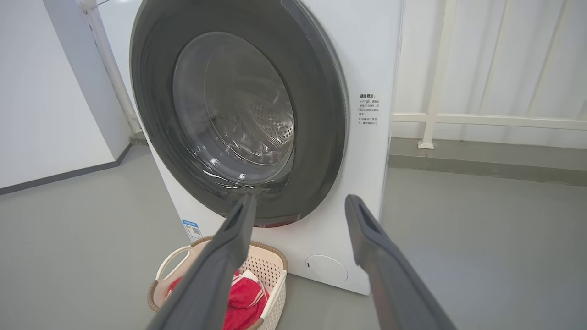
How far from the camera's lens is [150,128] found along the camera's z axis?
50.1 centimetres

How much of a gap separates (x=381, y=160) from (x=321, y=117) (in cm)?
12.2

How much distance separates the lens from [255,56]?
378 millimetres

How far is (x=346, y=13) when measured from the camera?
0.937 ft

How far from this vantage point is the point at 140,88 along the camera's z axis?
0.460 metres

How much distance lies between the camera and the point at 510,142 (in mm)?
1003

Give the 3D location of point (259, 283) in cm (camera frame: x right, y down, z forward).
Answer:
(-7.9, 29.9, 55.9)

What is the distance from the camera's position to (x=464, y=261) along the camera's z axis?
596 mm

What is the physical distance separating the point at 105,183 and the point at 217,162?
116.5 centimetres

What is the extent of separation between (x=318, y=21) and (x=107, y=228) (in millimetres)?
1066

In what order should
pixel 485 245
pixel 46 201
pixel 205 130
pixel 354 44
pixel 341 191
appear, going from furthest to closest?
pixel 46 201
pixel 485 245
pixel 205 130
pixel 341 191
pixel 354 44

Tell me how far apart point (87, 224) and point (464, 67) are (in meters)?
1.685

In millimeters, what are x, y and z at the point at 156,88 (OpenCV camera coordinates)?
(-276, -155, 455)

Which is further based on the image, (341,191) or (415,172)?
(415,172)

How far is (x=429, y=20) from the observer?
855 mm

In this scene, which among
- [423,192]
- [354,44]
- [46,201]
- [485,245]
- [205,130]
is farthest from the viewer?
[46,201]

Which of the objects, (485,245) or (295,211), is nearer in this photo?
(295,211)

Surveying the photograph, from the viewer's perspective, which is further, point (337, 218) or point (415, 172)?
point (415, 172)

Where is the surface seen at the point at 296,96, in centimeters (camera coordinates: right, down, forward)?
(0.8, -9.9, 33.3)

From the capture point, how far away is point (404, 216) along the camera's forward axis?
2.558 ft

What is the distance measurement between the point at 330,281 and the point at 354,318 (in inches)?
3.54

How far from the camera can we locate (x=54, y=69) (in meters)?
1.176

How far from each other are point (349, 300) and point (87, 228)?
1048 mm
